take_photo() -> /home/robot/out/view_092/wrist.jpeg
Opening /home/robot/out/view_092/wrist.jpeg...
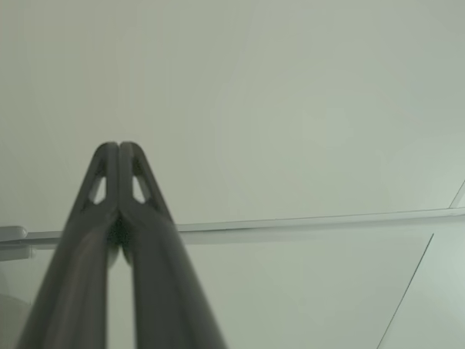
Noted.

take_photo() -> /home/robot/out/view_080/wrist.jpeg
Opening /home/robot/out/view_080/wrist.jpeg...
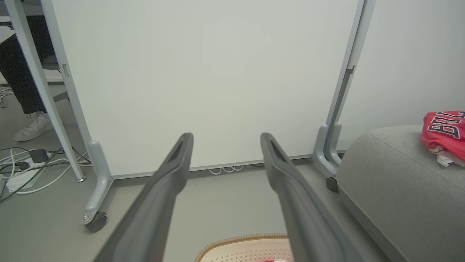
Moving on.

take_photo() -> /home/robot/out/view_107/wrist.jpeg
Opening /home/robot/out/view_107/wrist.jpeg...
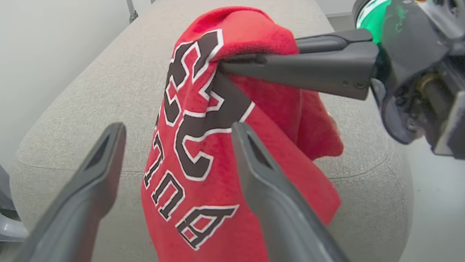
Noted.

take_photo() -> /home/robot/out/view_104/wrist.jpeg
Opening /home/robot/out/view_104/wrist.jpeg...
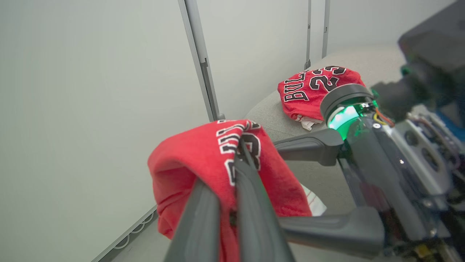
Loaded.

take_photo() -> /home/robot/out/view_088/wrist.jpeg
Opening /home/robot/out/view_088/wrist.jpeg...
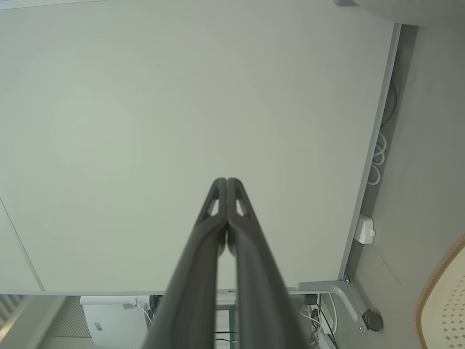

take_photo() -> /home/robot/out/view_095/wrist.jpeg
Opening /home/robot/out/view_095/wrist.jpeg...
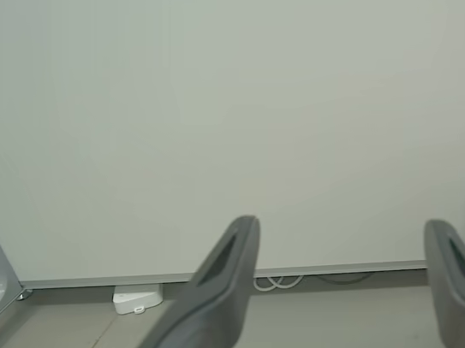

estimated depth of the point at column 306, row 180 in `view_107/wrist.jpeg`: 18.7cm
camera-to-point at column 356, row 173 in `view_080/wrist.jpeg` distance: 56.6cm
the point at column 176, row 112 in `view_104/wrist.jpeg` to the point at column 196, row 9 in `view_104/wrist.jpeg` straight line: 37.2cm
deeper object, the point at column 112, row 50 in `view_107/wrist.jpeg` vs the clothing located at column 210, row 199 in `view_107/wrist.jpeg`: the point at column 112, row 50 in `view_107/wrist.jpeg`
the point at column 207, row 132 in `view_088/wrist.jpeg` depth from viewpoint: 66.3cm
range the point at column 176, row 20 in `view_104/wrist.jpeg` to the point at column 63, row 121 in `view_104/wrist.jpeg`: 43.5cm
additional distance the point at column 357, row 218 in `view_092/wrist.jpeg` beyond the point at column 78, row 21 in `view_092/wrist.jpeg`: 46.0cm
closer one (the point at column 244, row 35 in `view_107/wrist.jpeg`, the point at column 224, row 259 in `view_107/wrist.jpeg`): the point at column 244, row 35 in `view_107/wrist.jpeg`
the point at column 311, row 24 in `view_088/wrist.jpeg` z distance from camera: 55.8cm
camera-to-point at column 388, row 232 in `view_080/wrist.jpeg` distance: 45.6cm
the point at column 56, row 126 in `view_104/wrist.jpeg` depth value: 40.8cm
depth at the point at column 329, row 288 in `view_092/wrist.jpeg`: 118.9cm
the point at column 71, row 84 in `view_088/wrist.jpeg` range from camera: 59.2cm
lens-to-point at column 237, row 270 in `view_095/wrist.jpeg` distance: 9.1cm
